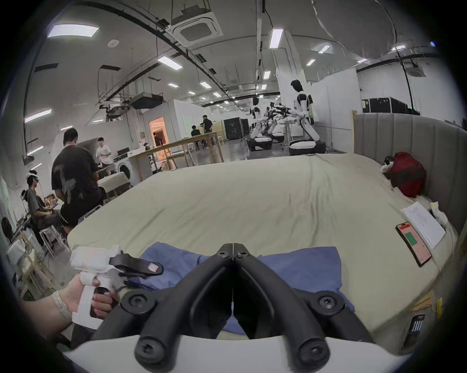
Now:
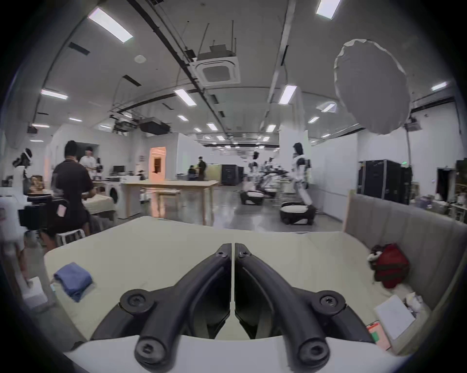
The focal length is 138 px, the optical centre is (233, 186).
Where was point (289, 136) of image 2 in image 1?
[287, 81]
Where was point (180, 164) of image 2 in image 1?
[182, 129]
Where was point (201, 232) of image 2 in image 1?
[212, 168]
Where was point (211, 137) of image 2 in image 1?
[206, 97]
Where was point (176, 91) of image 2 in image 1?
[159, 60]
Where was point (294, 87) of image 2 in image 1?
[281, 30]
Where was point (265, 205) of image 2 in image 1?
[274, 148]
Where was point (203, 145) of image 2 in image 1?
[201, 105]
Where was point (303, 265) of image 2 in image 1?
[315, 174]
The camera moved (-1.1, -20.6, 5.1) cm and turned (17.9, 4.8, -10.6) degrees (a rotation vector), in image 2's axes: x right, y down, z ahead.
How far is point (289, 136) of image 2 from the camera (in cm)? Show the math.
In image 1: (287, 81)
Lens distortion: too large to triangulate
Depth ≈ 547.7 cm
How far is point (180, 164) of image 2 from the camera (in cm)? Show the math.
In image 1: (182, 129)
Lens distortion: too large to triangulate
Depth ≈ 700.9 cm
